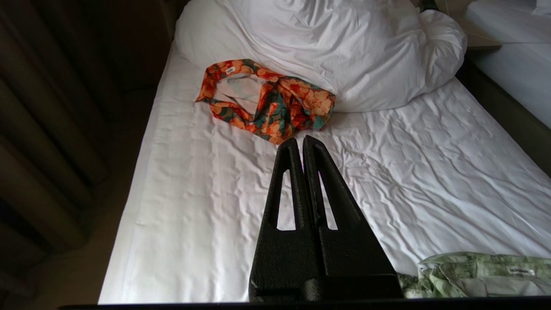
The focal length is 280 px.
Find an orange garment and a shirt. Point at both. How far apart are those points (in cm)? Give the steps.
Orange garment: at (267, 101), depth ≈ 81.9 cm
Shirt: at (473, 274), depth ≈ 56.7 cm
Offset across the image ≈ 59.7 cm
Depth offset = 81.9 − 56.7 = 25.2 cm
Distance = √(offset across the image² + depth offset²) = √(59.7² + 25.2²) = 64.8 cm
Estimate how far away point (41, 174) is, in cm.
103.3
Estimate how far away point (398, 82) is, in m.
0.886
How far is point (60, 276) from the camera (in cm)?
110.6
